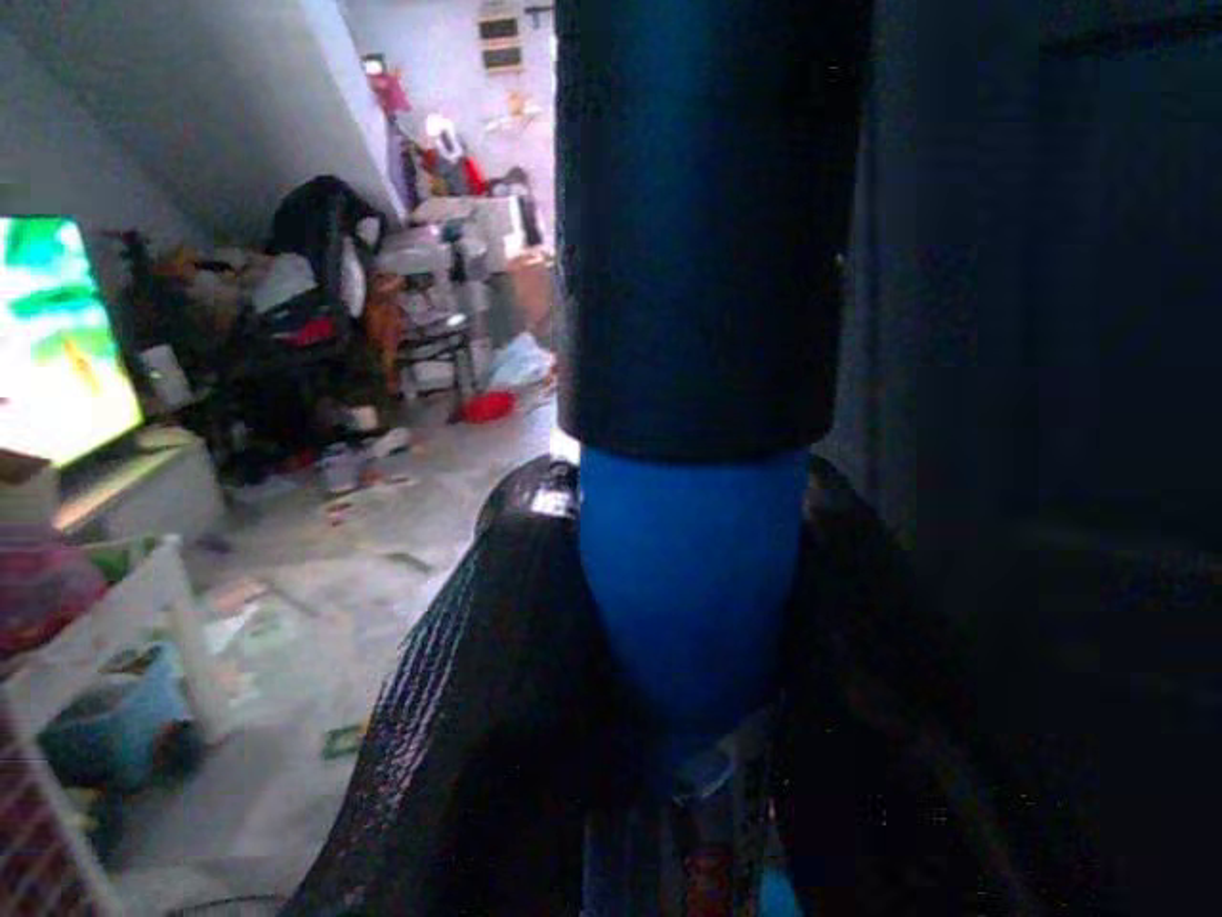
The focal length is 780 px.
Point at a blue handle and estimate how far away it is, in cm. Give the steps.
Position in the image: (692, 575)
Opposite edges: (599, 606), (784, 607)
Size in pixels = sqrt((784 - 599)^2 + (607 - 606)^2) = 185 px
Real size ≈ 1.6 cm
Depth = focal length * real size / size in pixels = 780 * 1.6 / 185 = 6.7 cm
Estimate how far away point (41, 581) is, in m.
1.087
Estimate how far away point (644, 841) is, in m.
0.076
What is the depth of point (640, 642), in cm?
6.7
